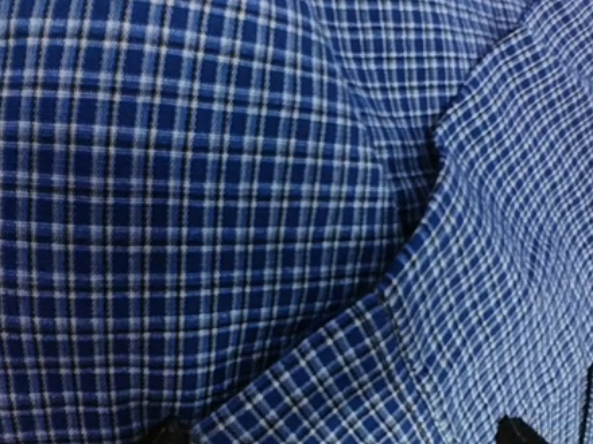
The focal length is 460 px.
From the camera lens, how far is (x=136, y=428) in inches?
3.44

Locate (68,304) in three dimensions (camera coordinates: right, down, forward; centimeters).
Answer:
(-4.3, 1.5, 7.8)

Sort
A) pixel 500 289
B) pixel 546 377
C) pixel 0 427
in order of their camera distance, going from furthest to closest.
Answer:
pixel 546 377, pixel 500 289, pixel 0 427

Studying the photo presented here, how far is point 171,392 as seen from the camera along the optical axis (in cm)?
9.0

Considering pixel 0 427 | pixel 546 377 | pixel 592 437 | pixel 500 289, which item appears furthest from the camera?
pixel 592 437

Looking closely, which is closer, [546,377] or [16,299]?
[16,299]

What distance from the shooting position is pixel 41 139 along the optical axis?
7.3cm

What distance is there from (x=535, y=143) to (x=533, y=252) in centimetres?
4.2

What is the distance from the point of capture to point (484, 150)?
0.144m

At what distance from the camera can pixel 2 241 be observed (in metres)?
0.073

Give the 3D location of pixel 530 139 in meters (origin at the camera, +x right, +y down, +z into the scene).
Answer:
(0.087, -0.031, 0.154)

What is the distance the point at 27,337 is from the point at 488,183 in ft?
0.454

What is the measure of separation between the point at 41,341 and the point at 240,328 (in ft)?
0.136

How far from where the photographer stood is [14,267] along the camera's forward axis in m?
0.074

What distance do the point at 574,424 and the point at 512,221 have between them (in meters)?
0.131

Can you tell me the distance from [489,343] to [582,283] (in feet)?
0.243

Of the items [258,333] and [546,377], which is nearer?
[258,333]

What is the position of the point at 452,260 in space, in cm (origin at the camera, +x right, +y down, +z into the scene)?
(4.3, 1.1, 12.1)

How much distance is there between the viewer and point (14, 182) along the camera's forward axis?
72mm

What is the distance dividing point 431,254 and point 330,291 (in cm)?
3.0

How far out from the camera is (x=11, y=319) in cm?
7.4

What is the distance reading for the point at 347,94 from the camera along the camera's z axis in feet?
0.337

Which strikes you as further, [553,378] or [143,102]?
[553,378]
